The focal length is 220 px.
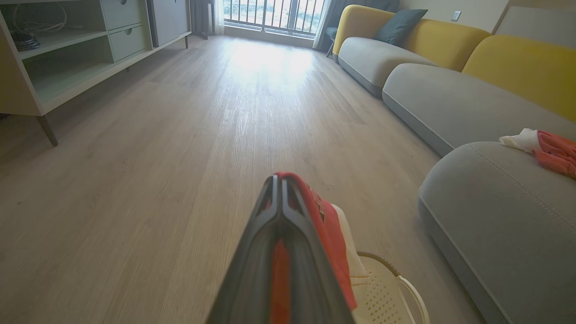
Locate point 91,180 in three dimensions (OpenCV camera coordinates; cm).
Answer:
(-66.7, 8.6, 73.5)

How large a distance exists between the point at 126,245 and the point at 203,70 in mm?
1578

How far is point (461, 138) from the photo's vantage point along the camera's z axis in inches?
40.31

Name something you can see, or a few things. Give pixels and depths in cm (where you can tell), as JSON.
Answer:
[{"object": "red garment", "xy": [330, 233]}, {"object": "basket", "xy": [391, 292], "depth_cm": 45.5}]

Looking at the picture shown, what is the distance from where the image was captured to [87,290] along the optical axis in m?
0.48

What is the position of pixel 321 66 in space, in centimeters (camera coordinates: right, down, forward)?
(40.4, -102.0, 252.3)

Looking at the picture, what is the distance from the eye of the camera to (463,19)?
2006mm

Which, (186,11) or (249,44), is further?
(249,44)

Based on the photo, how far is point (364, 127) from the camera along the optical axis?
1371 mm

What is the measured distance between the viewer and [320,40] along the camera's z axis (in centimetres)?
342.2

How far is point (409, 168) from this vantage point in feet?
3.52

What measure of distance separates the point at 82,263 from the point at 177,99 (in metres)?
1.02

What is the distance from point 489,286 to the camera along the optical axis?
478 mm

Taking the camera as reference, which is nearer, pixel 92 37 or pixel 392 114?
pixel 92 37

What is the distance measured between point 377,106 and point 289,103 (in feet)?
2.40

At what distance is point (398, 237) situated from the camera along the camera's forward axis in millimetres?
718

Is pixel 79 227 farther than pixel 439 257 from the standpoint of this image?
No

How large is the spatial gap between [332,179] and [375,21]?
2.51 m
